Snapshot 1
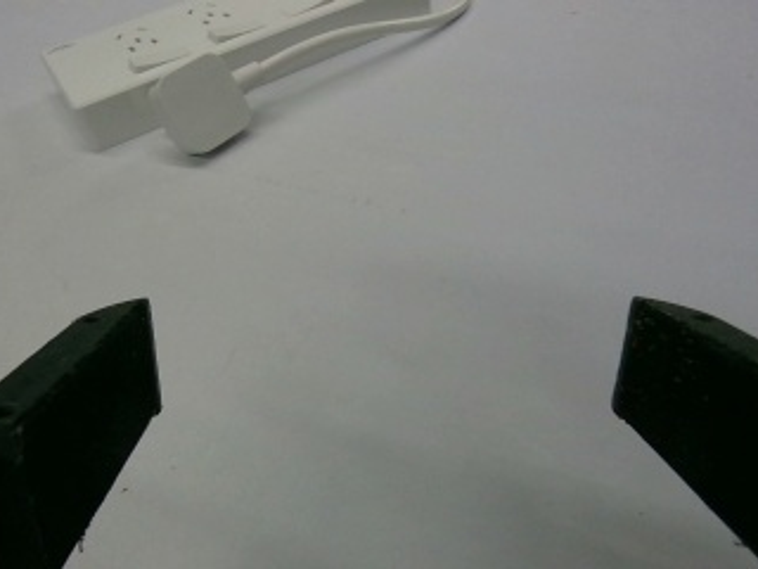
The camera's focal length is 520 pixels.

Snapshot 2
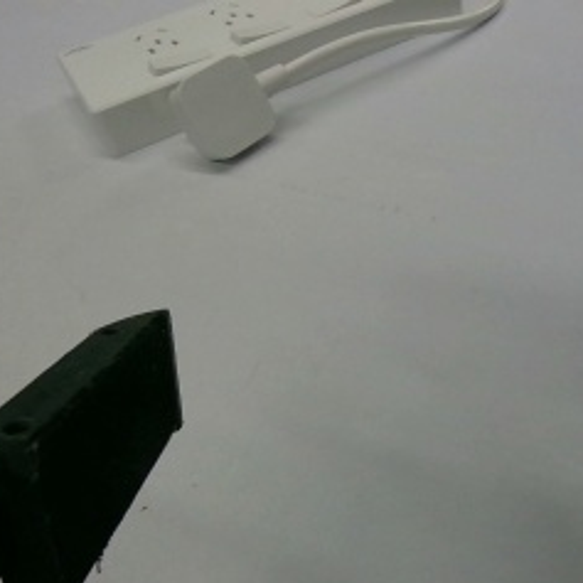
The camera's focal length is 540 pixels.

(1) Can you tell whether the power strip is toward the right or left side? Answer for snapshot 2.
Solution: left
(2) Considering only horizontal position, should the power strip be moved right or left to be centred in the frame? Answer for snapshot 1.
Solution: right
